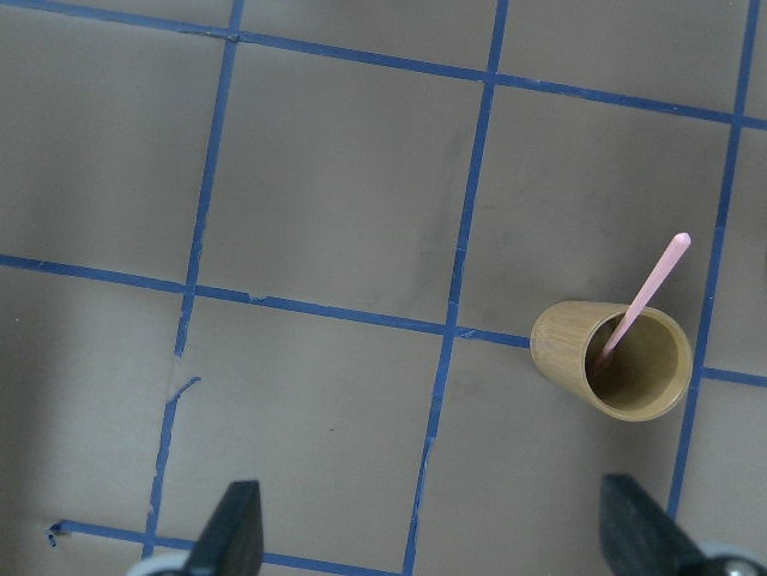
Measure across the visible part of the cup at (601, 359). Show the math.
Physical span ≈ 13.7 cm
Edge pixels: (531, 351), (692, 370)
Apparent span = √((692 − 531)² + (370 − 351)²) = 162 px
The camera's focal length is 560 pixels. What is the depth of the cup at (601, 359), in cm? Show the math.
Distance from the camera = focal length × physical span ÷ apparent span = 560 × 13.7 ÷ 162 = 47.4 cm
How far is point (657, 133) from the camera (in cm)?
51.5
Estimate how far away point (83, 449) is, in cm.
52.1
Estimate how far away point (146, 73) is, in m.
0.51
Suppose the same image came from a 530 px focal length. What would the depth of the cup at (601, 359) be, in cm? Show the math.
Distance from the camera = focal length × physical span ÷ apparent span = 530 × 13.7 ÷ 162 = 44.8 cm
